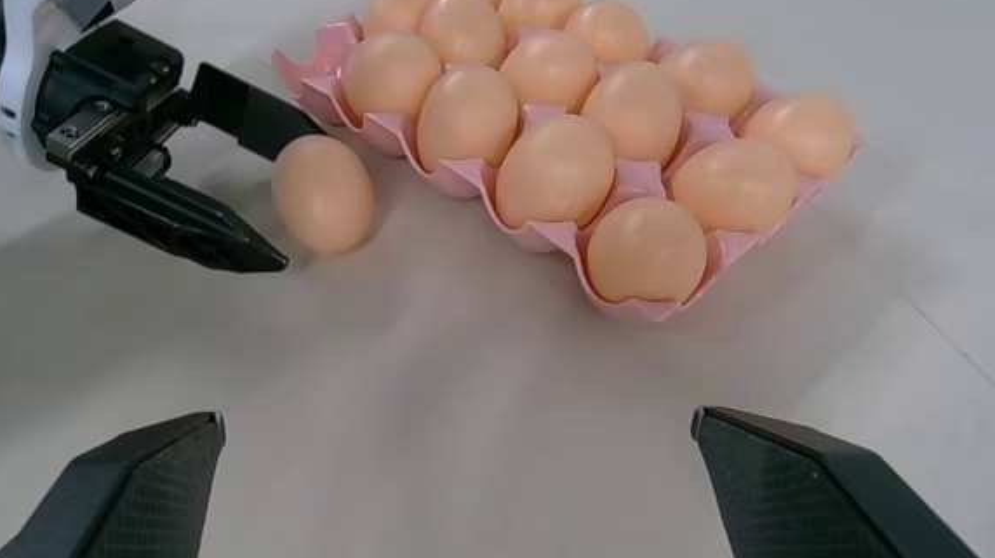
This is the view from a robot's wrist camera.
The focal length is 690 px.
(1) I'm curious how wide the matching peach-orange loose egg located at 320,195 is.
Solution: 39 millimetres
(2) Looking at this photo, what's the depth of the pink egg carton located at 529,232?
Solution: 258 millimetres
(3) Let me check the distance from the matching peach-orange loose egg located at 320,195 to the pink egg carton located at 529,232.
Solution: 80 millimetres
